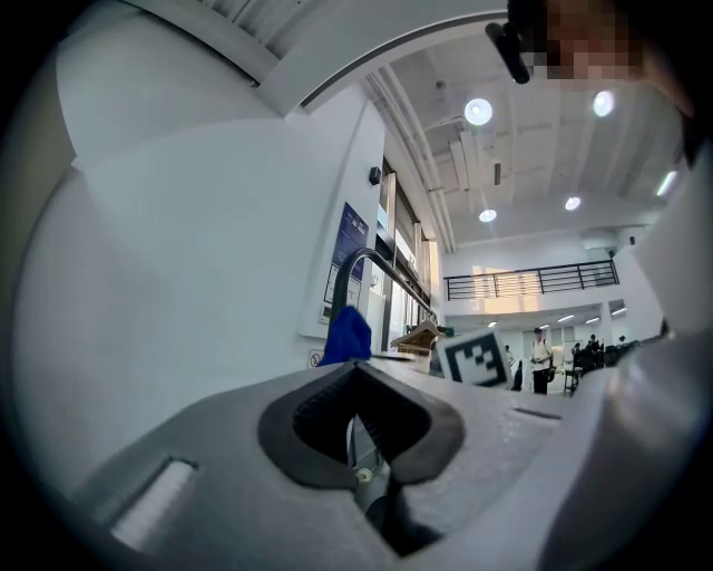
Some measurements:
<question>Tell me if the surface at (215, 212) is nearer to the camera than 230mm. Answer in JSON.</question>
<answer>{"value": false}</answer>
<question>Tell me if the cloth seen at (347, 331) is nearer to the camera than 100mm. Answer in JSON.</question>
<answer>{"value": false}</answer>
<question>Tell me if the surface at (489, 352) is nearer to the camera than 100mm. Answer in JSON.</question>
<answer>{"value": false}</answer>
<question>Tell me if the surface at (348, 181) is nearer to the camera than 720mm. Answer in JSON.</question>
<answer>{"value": false}</answer>
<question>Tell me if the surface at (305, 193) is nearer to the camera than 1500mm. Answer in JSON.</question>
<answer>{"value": true}</answer>
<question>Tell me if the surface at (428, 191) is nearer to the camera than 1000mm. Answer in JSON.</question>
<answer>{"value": false}</answer>
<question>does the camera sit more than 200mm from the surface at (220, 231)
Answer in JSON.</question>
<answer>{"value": true}</answer>
